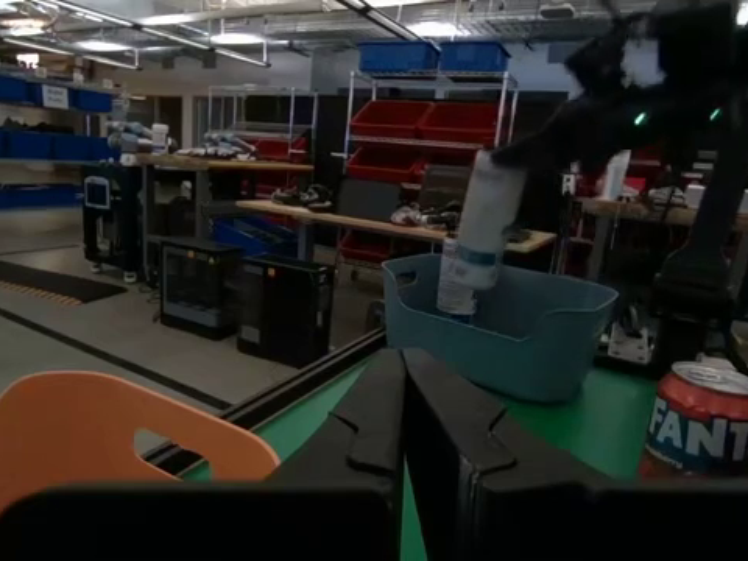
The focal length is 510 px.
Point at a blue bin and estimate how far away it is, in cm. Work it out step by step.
Location: (521, 351)
Edges: (386, 311), (596, 346)
Span in pixels = √((596 - 386)² + (346 - 311)²) = 213 px
Actual span ≈ 24.5 cm
Distance from the camera = focal length × actual span / span in pixels = 510 × 24.5 / 213 = 58.7 cm
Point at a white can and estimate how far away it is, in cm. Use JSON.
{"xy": [455, 295], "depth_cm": 62.2}
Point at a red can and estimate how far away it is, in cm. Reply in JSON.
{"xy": [708, 415], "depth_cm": 33.3}
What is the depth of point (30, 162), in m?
4.272
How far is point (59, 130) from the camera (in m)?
4.571
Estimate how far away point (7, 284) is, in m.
3.541
